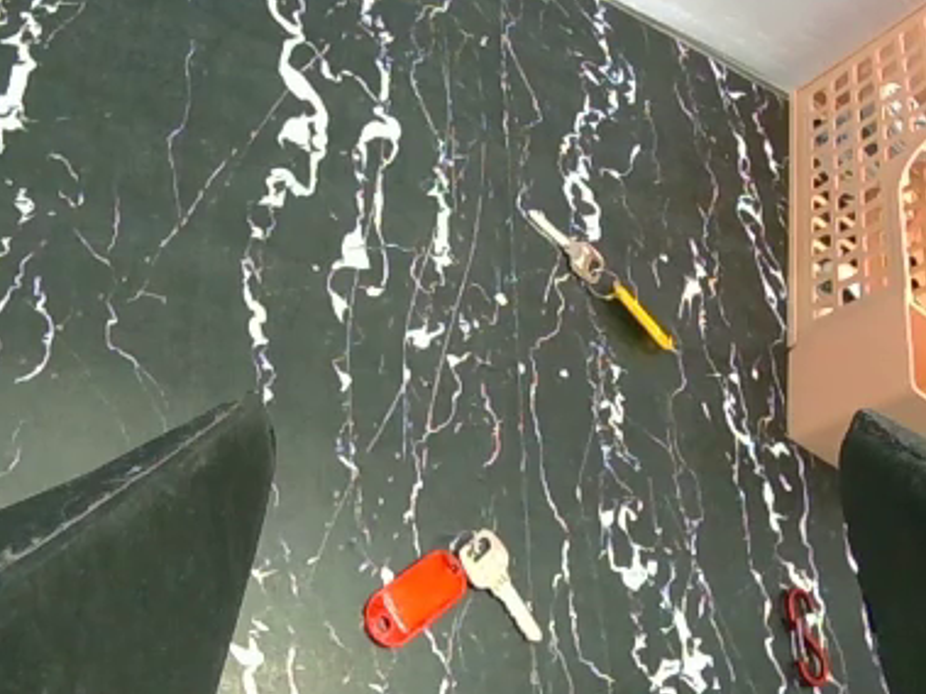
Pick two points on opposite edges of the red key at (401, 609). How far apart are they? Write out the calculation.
Actual span ≈ 4.8 cm
Edge pixels: (369, 635), (460, 562)
Apparent span = √((460 − 369)² + (635 − 562)²) = 117 px
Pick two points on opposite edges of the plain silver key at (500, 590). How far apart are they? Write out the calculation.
Actual span ≈ 4.8 cm
Edge pixels: (472, 534), (523, 636)
Apparent span = √((523 − 472)² + (636 − 534)²) = 114 px
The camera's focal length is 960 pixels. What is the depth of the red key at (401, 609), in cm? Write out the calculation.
Depth = focal length × actual span ÷ apparent span = 960 × 4.8 ÷ 117 = 39.4 cm
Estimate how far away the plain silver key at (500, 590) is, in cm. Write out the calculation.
Depth = focal length × actual span ÷ apparent span = 960 × 4.8 ÷ 114 = 40.4 cm
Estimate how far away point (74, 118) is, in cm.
36.9
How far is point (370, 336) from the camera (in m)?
0.417
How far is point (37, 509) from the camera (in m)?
0.097
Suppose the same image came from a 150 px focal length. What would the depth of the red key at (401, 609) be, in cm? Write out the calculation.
Depth = focal length × actual span ÷ apparent span = 150 × 4.8 ÷ 117 = 6.2 cm
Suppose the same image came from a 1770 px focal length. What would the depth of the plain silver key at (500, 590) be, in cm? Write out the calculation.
Depth = focal length × actual span ÷ apparent span = 1770 × 4.8 ÷ 114 = 74.5 cm
